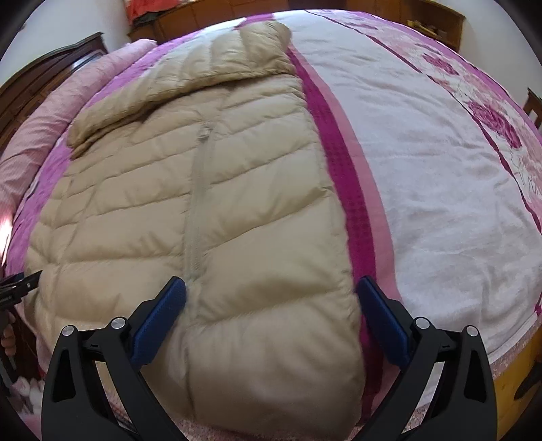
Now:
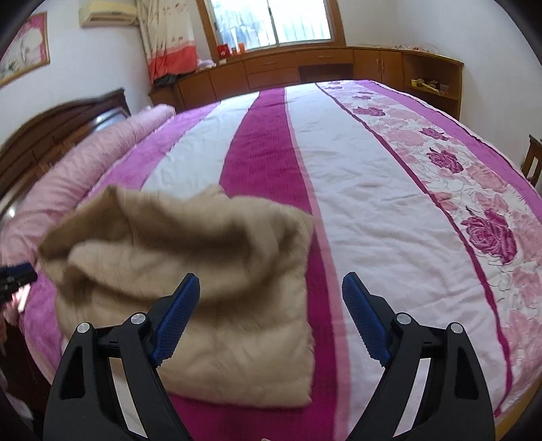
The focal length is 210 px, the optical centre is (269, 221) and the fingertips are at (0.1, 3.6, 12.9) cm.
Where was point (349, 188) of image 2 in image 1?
[343, 57]
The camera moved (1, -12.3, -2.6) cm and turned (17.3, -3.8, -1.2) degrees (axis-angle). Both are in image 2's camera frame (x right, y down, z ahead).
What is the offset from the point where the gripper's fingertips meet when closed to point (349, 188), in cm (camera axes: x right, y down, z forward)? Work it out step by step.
Match in image 1: (343, 57)
Lens distortion: too large to triangulate
Depth by eye ~ 33.3 cm
Right of the camera ~ 13.5 cm
Down from the camera ~ -5.7 cm
From the fingertips = (right, down, depth) - fingertips = (13.5, -5.7, 33.3) - (0.1, 3.6, 12.9) = (13.4, -9.3, 20.4) cm
Between the fingers? no
